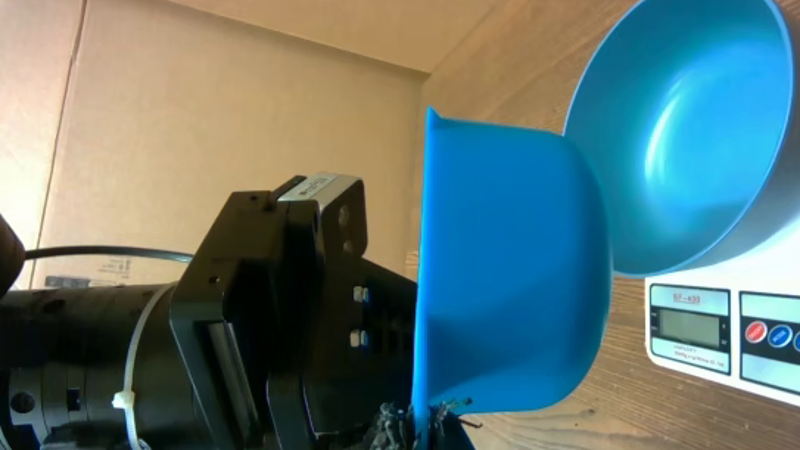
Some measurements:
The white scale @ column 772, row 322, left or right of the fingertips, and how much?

right: 20cm

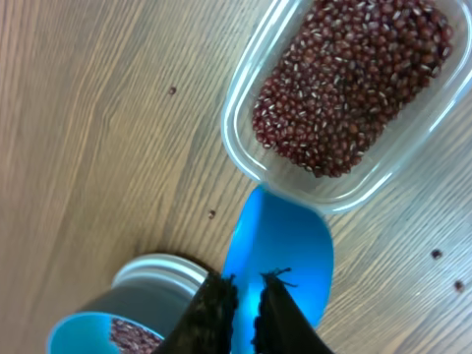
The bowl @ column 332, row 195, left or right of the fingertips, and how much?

right: 6cm

